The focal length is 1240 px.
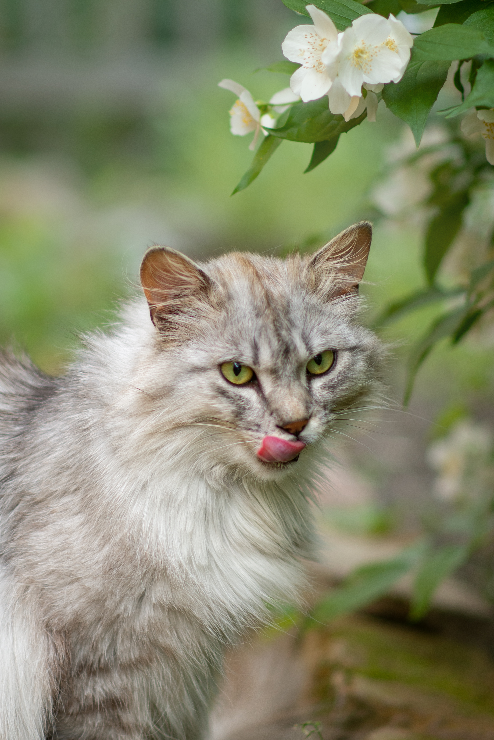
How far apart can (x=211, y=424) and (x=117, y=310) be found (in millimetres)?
533

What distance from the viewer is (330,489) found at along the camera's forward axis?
4547mm

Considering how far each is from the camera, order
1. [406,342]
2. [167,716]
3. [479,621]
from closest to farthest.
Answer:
[167,716]
[406,342]
[479,621]

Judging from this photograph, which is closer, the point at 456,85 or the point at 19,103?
the point at 456,85

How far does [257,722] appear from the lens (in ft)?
10.3

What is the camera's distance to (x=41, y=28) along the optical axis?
31.2 feet

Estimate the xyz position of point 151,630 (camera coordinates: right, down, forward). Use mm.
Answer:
(-187, 511, 2440)

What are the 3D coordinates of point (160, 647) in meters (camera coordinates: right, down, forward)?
(-0.17, 0.55, 2.45)

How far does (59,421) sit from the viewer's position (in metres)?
2.60

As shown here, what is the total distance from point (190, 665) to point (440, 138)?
5.58 feet

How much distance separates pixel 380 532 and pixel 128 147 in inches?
230

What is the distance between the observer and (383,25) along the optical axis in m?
2.06

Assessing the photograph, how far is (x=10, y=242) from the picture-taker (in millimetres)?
7156

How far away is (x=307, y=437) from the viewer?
2433mm

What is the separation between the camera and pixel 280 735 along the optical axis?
3004mm

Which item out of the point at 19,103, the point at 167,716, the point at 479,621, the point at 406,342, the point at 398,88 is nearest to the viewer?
the point at 398,88

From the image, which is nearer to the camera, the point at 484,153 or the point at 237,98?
the point at 237,98

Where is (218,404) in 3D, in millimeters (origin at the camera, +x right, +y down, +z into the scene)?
(-56, 68, 2423)

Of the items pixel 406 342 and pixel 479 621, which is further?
pixel 479 621

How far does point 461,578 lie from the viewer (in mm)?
4308

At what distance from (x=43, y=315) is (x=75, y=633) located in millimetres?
3857

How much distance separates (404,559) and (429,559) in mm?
68

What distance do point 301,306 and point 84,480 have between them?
1.85 feet
